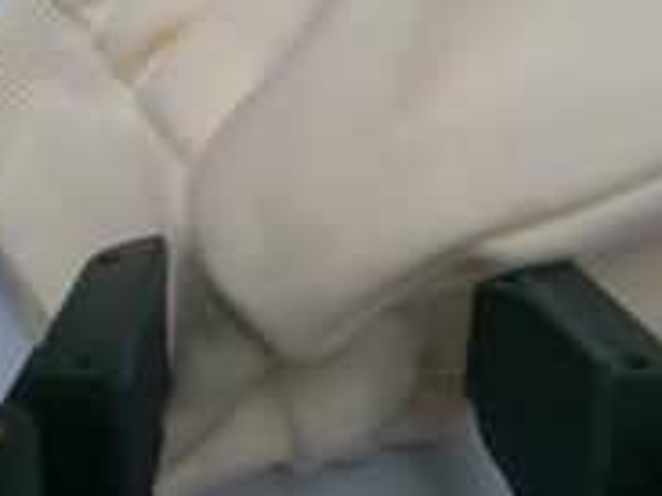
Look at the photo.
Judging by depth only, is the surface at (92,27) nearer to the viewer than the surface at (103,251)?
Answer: no
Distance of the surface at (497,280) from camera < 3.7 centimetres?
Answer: no
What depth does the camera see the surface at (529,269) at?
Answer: Maybe 9.1 centimetres.
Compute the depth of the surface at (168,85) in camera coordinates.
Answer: I'd estimate 10.4 centimetres.
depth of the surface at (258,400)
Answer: The camera is 10.3 centimetres from the surface at (258,400).
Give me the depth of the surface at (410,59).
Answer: Close to 9.0 centimetres.
